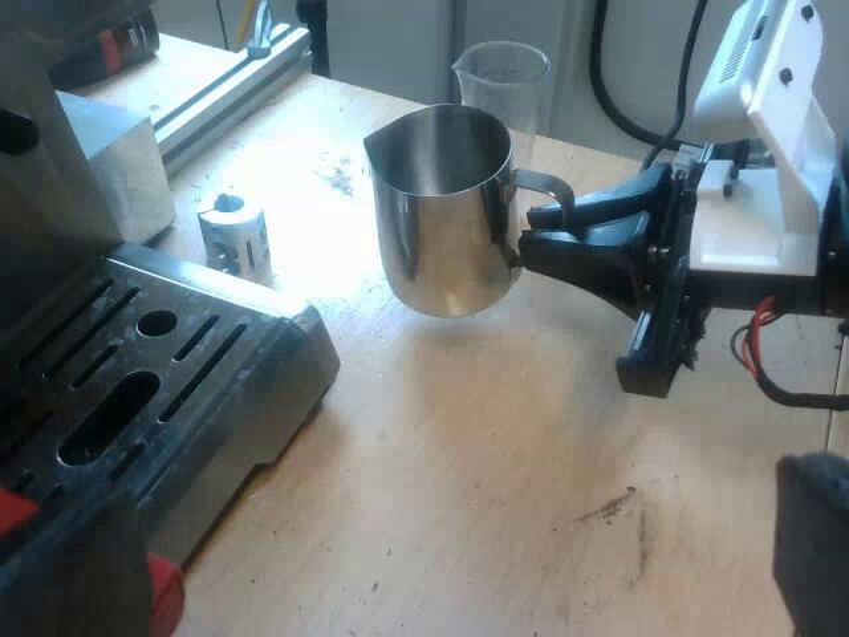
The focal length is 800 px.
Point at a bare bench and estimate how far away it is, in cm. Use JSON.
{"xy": [504, 465], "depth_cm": 41.2}
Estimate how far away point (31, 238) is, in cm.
38.4
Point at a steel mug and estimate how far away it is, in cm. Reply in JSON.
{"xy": [446, 212], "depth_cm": 38.7}
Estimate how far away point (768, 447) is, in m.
0.43
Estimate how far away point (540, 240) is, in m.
0.40
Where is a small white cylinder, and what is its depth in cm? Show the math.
Location: (236, 236)
Edges: (205, 239), (264, 227)
Size in pixels = √((264 − 205)² + (239 − 227)²) = 60 px
Physical size ≈ 3.7 cm
Distance from the camera = focal length × physical size ÷ size in pixels = 800 × 3.7 ÷ 60 = 49.3 cm
